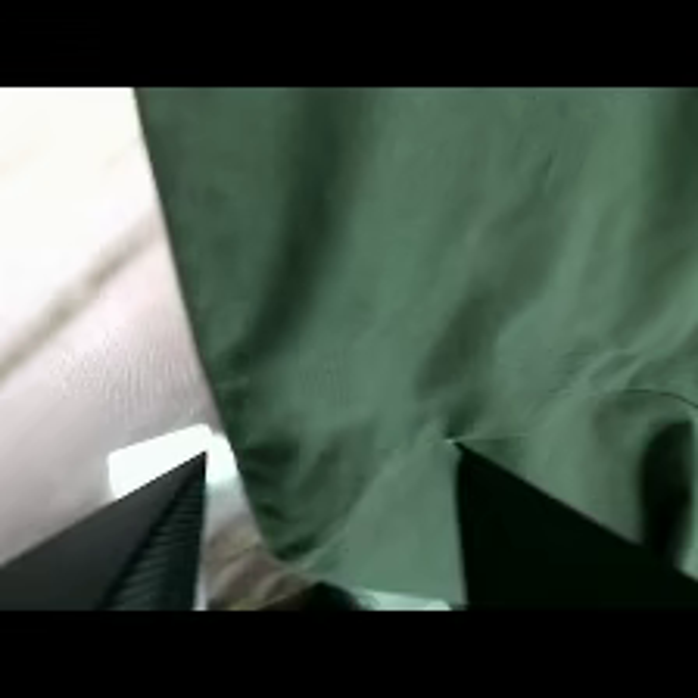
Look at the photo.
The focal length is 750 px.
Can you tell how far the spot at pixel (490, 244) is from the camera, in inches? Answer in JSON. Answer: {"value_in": 8}
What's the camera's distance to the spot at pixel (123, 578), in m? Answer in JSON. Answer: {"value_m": 0.11}
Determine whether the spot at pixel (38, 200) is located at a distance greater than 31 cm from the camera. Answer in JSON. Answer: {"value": false}
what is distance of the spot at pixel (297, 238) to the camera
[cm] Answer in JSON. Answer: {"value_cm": 17}
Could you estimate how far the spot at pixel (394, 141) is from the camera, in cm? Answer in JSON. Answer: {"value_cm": 17}
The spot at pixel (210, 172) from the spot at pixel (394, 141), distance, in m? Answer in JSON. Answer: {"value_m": 0.04}
